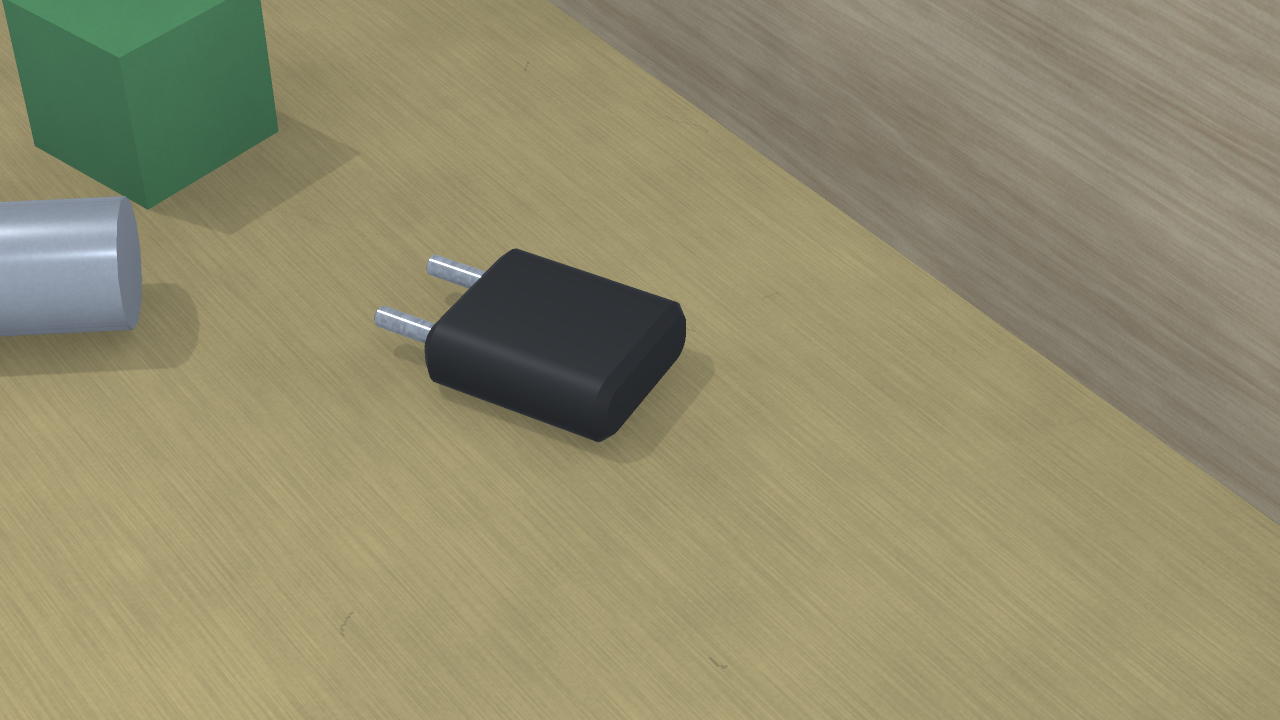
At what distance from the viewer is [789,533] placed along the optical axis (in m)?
0.401

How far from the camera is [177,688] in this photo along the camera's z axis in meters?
0.374

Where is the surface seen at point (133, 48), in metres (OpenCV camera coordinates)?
(-0.105, -0.065, 0.457)

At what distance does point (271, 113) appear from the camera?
49.8 centimetres

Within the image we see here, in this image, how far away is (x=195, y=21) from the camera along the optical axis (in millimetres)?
467

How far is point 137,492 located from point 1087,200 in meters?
0.198

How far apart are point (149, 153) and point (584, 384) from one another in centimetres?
12.3

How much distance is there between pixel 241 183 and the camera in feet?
1.597

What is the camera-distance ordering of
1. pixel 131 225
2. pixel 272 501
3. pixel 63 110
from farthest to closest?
1. pixel 63 110
2. pixel 131 225
3. pixel 272 501

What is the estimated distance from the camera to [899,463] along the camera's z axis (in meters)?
0.415

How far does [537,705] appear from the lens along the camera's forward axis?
0.370 meters

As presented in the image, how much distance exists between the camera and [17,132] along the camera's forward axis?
50.3cm

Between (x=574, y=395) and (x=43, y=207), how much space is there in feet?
0.376

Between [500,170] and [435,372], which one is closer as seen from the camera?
[435,372]

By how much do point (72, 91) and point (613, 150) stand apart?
11.9 centimetres

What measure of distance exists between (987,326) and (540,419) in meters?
0.095

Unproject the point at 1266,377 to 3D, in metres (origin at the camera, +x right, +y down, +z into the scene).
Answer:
(0.122, 0.003, 0.428)

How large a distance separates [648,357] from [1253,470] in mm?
125

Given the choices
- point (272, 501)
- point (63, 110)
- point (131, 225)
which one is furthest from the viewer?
point (63, 110)

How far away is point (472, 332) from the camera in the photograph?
42.3cm

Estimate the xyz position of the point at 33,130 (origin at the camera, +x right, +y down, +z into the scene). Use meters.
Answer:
(-0.137, -0.052, 0.495)

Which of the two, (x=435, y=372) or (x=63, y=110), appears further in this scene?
(x=63, y=110)
